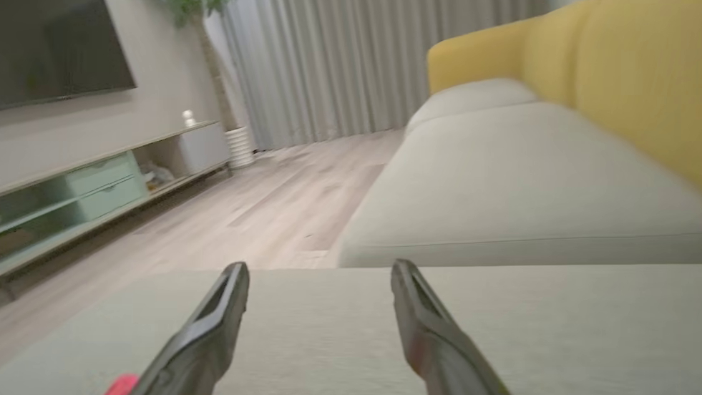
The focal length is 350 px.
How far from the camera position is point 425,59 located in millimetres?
3483

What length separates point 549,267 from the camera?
14.80 inches

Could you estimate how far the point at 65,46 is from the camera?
2.087 m

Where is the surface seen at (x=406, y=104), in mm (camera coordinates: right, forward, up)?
(529, 3644, 892)

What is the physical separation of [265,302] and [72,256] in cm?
220.9

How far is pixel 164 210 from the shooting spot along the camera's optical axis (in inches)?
98.86

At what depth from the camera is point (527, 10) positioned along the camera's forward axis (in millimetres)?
3186

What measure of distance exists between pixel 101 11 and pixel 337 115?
216.5 centimetres

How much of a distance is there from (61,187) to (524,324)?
228.1 centimetres

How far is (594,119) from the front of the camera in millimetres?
1152

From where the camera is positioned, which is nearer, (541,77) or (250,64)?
(541,77)

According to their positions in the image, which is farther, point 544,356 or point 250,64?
point 250,64

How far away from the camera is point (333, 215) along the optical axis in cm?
171.6

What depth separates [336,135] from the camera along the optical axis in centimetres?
389.9

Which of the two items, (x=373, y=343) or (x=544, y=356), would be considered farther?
(x=373, y=343)

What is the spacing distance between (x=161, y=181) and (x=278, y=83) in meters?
1.810

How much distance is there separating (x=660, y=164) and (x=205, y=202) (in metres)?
2.389

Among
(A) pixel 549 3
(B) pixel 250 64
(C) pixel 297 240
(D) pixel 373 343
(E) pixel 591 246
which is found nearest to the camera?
(D) pixel 373 343

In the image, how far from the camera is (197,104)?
127.79 inches

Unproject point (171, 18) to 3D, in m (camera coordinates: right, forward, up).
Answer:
(-1.538, 3.069, 1.534)

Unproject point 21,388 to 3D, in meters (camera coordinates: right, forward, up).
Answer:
(-0.367, 0.326, -0.210)

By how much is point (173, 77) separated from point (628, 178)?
3.244 metres

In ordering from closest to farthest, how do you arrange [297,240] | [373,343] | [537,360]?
[537,360], [373,343], [297,240]
